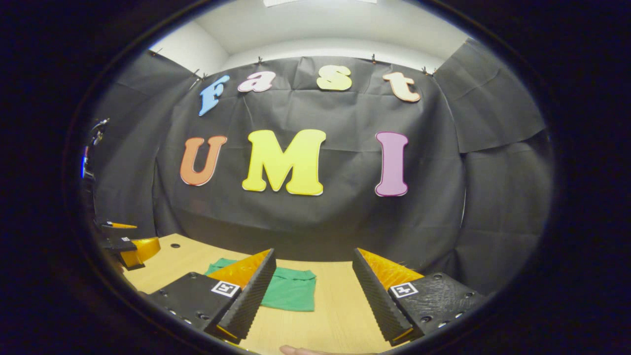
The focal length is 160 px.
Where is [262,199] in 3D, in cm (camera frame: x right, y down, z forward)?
(-22.6, 8.4, 62.0)

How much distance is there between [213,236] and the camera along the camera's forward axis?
1.979ft

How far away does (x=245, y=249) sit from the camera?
2.023 ft

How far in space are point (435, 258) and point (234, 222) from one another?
0.98m

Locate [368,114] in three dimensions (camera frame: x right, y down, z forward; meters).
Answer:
(0.244, -0.363, 0.656)

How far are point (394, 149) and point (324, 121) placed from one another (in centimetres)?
34.0

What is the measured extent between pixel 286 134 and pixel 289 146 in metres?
0.07

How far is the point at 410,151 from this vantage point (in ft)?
1.95

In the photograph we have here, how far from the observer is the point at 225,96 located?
711 mm

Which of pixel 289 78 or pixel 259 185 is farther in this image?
pixel 289 78

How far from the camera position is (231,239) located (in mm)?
607

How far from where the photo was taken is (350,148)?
63.2 cm

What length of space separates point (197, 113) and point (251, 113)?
0.45 meters

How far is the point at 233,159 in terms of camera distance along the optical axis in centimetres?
65.2

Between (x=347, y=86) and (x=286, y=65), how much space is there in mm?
463

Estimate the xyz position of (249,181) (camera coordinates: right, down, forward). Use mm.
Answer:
(-290, -2, 634)

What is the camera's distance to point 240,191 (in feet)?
2.06

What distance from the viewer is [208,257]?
1.630 ft

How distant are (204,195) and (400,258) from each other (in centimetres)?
99.4

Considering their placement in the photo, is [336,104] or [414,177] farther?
[336,104]

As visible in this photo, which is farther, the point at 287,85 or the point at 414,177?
the point at 287,85
